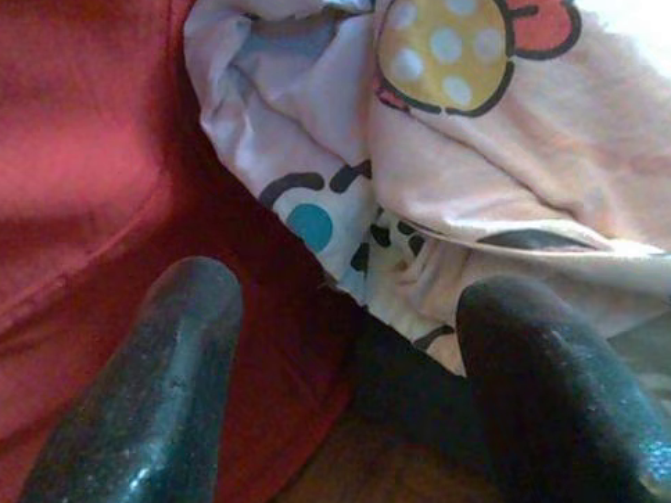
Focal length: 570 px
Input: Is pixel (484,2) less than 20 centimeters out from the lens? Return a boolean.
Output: false
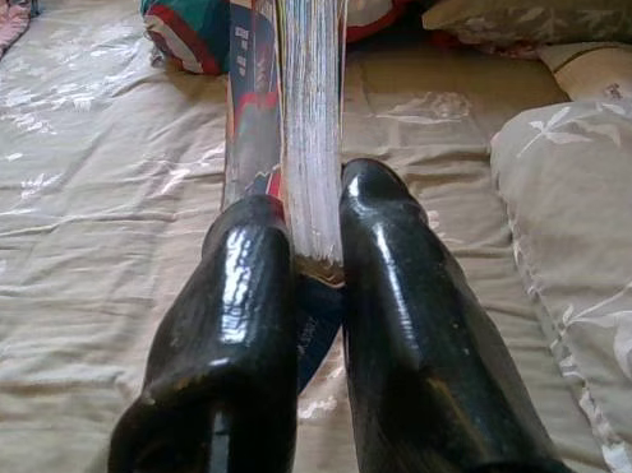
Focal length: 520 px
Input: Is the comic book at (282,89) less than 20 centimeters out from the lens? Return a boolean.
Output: true
